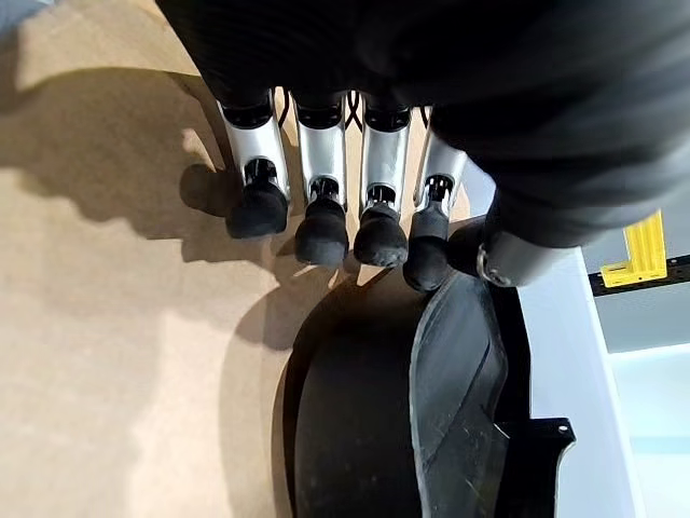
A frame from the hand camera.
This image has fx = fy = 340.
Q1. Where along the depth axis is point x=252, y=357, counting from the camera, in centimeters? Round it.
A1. 13 centimeters.

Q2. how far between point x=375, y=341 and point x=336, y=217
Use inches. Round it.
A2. 2 inches.

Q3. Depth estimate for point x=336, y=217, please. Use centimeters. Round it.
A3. 12 centimeters.

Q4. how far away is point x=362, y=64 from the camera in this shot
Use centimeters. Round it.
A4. 6 centimeters.

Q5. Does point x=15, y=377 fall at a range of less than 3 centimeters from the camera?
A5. No.

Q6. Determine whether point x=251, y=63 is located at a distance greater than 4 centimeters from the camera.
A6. Yes.

